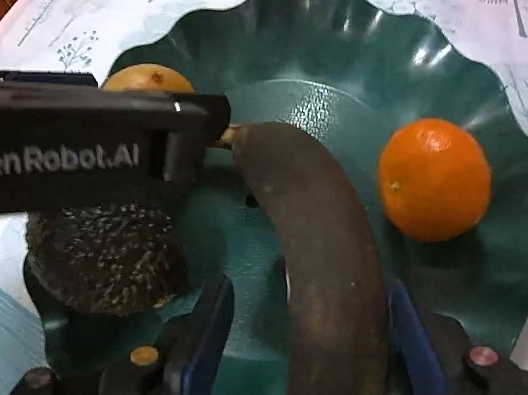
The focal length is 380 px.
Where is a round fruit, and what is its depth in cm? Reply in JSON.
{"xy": [433, 167], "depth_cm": 12.4}
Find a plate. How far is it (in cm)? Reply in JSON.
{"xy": [350, 71], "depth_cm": 18.9}
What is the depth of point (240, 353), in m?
0.139
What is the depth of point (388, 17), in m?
0.184
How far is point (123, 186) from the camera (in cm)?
7.3
